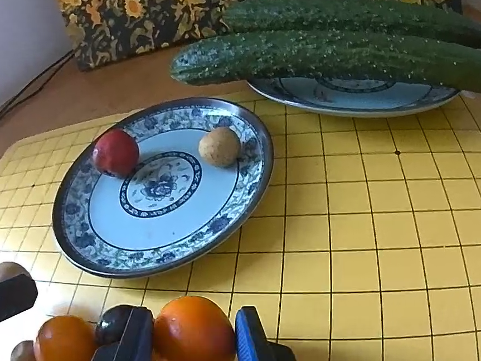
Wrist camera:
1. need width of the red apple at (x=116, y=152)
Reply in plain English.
Best guess: 31 mm.
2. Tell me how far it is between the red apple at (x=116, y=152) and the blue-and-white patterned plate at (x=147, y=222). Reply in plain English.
Just about 52 mm.
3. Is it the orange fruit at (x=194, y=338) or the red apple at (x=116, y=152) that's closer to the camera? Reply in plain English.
It's the orange fruit.
